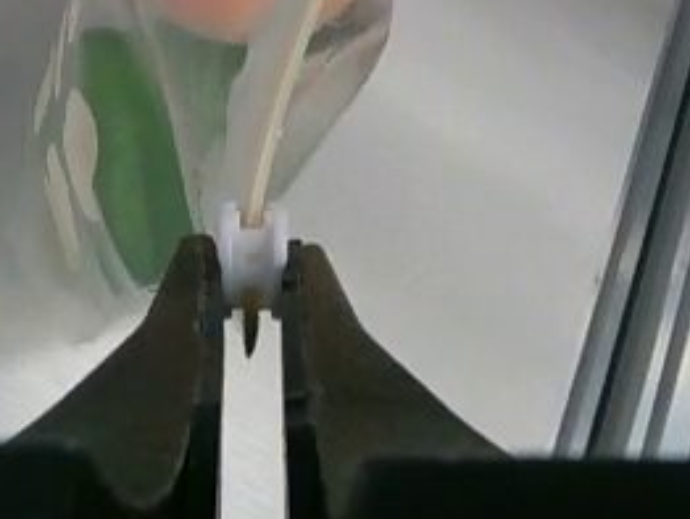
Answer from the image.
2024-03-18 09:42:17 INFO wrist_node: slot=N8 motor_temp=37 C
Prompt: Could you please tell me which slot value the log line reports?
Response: The slot is N8.

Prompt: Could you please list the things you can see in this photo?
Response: I can see dark gripper jaws, a small white piece with a thin pale stick through it, a clear plastic bag with green and orange-pink areas, a pale surface and a metal rail.

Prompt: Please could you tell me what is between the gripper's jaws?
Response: A small white piece with a thin stick through it.

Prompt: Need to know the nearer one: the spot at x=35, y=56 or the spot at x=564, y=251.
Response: the spot at x=35, y=56

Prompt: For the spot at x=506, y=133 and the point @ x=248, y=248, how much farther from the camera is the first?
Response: 387 millimetres

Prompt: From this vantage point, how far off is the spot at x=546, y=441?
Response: 508 millimetres

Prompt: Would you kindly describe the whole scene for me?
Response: Two dark gripper jaws reach in from the bottom of the view and close on a small white piece with a thin, pale stick running through it. Behind them, at the upper left, is a see-through plastic bag with green, white and orange-pink areas. The background is a plain pale surface, with silvery metal framing along the right side.

